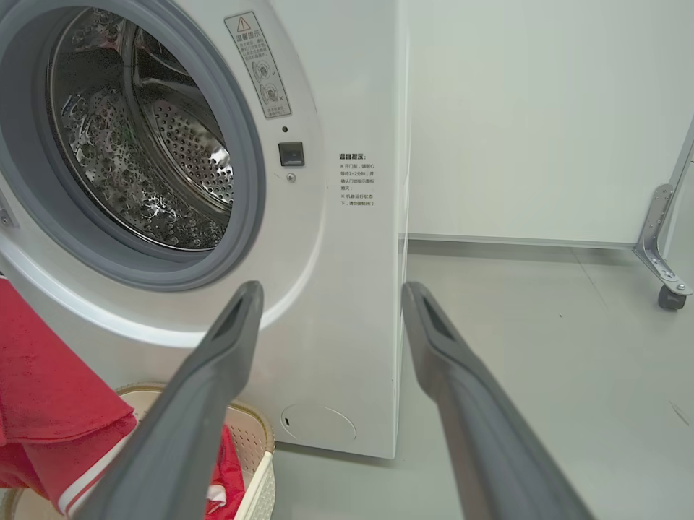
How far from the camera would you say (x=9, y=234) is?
419 mm

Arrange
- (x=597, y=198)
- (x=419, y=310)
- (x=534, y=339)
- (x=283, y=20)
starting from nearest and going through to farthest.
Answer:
1. (x=419, y=310)
2. (x=283, y=20)
3. (x=534, y=339)
4. (x=597, y=198)

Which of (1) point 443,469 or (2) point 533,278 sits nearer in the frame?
(1) point 443,469

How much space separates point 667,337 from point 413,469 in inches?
23.89

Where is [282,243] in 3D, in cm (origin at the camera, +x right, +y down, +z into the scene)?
(-6.7, -1.8, 36.4)

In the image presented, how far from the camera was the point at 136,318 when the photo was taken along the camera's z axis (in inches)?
17.98

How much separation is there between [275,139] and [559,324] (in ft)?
2.423

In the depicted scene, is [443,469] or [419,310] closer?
[419,310]

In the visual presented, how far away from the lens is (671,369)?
0.660 meters

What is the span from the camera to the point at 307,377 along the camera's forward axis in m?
0.438

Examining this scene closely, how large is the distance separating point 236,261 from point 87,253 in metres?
0.204

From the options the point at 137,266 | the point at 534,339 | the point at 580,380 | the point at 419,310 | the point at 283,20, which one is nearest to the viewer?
the point at 419,310

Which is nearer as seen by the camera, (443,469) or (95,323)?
(95,323)

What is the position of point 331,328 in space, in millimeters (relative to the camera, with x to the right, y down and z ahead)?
(-18, 76, 389)

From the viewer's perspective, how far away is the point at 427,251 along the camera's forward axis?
1.080 meters

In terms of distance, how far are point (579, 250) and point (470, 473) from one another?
115.1cm

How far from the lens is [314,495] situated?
484mm

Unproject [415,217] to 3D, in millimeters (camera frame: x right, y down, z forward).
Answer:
(176, -114, 957)

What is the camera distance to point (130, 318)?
458 mm

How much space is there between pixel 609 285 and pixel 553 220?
207 millimetres

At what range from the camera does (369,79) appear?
26.4cm

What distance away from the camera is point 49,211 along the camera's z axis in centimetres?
40.0
